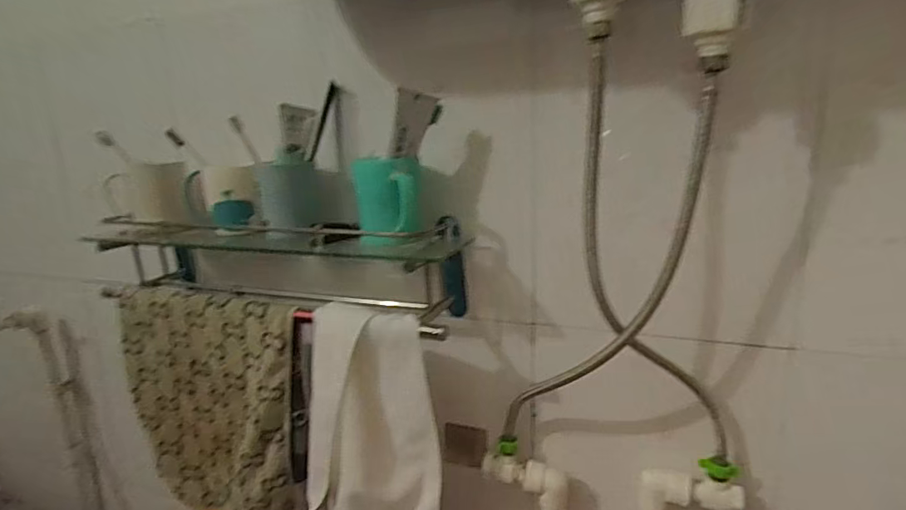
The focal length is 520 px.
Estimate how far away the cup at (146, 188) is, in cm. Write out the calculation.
Edge pixels: (103, 192), (185, 192)
True size ≈ 12.6 cm
Size in the image = 185 − 103 = 82 px
Depth = focal length × true size ÷ size in the image = 520 × 12.6 ÷ 82 = 79.9 cm
